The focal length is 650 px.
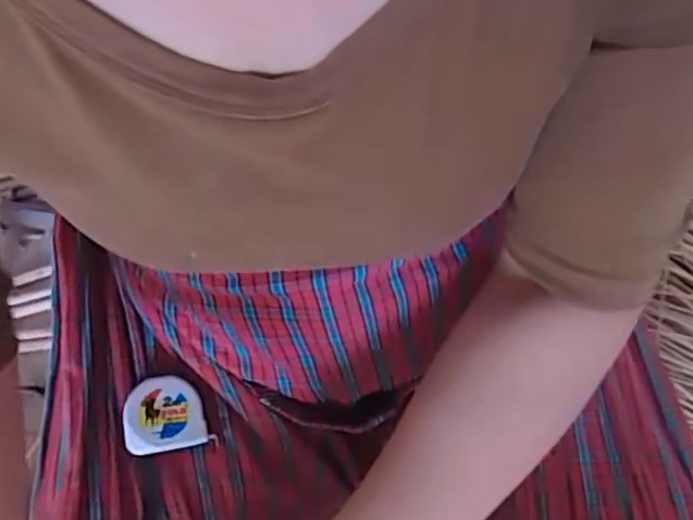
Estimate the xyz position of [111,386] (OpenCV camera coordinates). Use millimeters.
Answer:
(-166, 90, 461)

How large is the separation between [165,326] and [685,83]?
0.354 metres

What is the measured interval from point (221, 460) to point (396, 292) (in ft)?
0.583

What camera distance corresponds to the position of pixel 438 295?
0.423 m

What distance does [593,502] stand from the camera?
0.423 meters

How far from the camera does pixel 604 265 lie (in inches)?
12.27

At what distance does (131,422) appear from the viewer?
0.438 meters

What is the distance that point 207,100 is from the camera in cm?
23.3

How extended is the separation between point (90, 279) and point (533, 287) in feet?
1.019

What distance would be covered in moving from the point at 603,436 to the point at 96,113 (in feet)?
1.223

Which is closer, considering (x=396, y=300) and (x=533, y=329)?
(x=533, y=329)

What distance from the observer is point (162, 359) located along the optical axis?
479 millimetres

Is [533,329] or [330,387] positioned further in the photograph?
[330,387]

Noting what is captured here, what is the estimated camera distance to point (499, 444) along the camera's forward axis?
0.328 m

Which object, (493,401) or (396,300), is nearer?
(493,401)

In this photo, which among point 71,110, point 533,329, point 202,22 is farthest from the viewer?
point 533,329

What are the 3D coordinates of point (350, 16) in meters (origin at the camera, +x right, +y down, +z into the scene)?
(0.001, -0.079, 0.209)

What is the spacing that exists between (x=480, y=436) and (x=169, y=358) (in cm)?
24.9

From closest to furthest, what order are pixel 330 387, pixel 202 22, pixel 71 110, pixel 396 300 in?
pixel 202 22
pixel 71 110
pixel 396 300
pixel 330 387

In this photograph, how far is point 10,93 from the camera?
0.752ft

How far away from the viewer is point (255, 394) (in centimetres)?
46.4

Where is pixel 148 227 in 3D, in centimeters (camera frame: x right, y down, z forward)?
(-8.5, -1.4, 28.1)

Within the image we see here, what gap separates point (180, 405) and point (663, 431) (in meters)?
0.335
